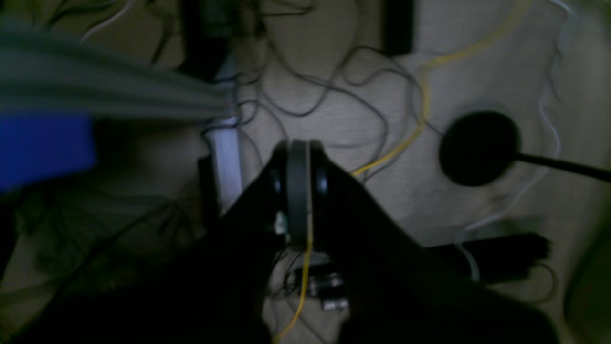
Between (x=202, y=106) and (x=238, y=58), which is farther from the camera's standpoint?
(x=238, y=58)

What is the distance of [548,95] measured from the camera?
0.744 meters

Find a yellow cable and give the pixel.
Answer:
(425, 113)

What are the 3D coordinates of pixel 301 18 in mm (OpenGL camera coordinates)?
(-11, 396, -671)

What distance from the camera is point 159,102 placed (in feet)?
1.116

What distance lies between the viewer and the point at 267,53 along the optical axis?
686 millimetres

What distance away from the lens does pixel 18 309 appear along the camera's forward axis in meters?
0.807

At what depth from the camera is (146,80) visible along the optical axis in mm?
313

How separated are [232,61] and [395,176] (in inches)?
21.82

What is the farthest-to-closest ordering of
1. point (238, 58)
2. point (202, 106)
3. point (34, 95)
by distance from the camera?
point (238, 58)
point (202, 106)
point (34, 95)

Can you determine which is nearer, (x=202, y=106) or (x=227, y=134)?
(x=202, y=106)

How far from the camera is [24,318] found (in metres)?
0.814

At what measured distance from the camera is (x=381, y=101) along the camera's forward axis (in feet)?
2.383

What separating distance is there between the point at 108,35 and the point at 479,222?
1.174 m

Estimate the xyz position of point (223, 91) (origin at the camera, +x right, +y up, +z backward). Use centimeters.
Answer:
(-21.2, 20.8, -67.3)

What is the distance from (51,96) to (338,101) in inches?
24.17

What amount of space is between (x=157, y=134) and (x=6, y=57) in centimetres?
58.8

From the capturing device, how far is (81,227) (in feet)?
2.509
